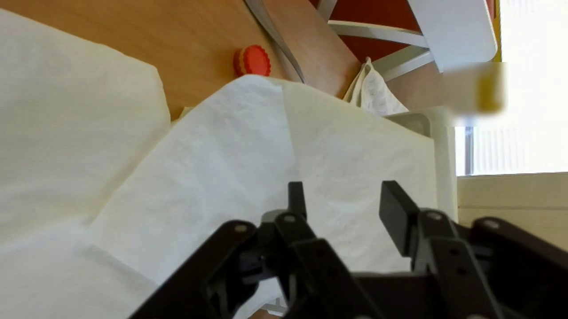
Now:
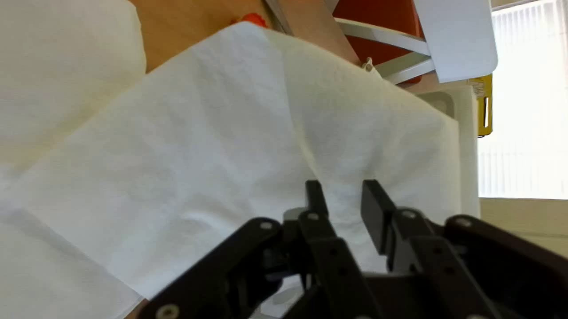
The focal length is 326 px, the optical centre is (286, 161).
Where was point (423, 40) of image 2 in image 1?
[420, 34]
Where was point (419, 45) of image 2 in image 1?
[416, 39]
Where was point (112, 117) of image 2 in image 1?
[149, 166]
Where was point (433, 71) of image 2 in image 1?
[432, 62]
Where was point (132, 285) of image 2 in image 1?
hidden
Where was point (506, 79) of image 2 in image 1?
[514, 53]
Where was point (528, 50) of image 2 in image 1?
[536, 22]
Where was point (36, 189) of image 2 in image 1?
[101, 229]
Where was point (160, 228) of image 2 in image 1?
[192, 245]
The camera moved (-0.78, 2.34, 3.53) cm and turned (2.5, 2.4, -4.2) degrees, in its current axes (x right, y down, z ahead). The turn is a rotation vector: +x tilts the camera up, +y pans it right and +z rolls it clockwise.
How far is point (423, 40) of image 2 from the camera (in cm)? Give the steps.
In image 1: (420, 34)
Lens distortion: small
Corrected for the turn = (420, 34) rotated by (-2.5, -2.4, 4.2) degrees = (411, 61)
Disparity in y = 61 − 40 = 21 px
Pixels from centre = 61 − 161 = -100 px
Depth = (focal length × move down − pixels from centre × move ahead) ÷ disparity = (326 × 2.34 − (-100) × 3.53) ÷ 21 = (762.84 − (-353)) ÷ 21 = 1115.84 ÷ 21 = 53.1 cm
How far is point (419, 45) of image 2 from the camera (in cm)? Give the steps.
In image 1: (416, 39)
Lens distortion: small
Corrected for the turn = (416, 39) rotated by (-2.5, -2.4, 4.2) degrees = (406, 66)
Disparity in y = 66 − 45 = 21 px
Pixels from centre = 66 − 161 = -95 px
Depth = (focal length × move down − pixels from centre × move ahead) ÷ disparity = (326 × 2.34 − (-95) × 3.53) ÷ 21 = (762.84 − (-335.35)) ÷ 21 = 1098.19 ÷ 21 = 52.3 cm
